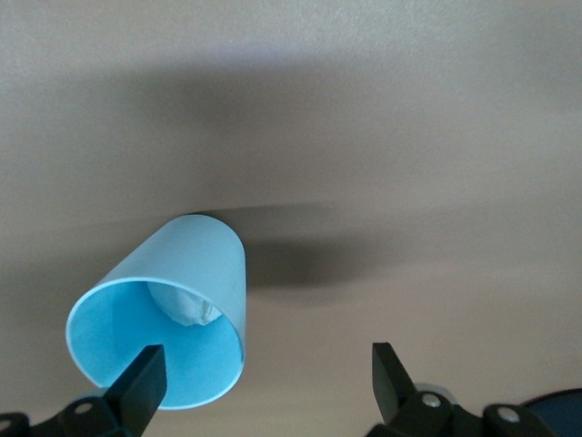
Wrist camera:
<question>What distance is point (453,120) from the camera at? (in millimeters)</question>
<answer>186 mm</answer>
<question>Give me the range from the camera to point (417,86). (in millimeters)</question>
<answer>179 mm</answer>
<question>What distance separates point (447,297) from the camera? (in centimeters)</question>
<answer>23.7 cm</answer>
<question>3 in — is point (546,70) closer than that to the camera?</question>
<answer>No</answer>
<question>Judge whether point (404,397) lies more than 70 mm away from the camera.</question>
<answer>Yes</answer>
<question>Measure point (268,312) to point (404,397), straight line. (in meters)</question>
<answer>0.143 m</answer>
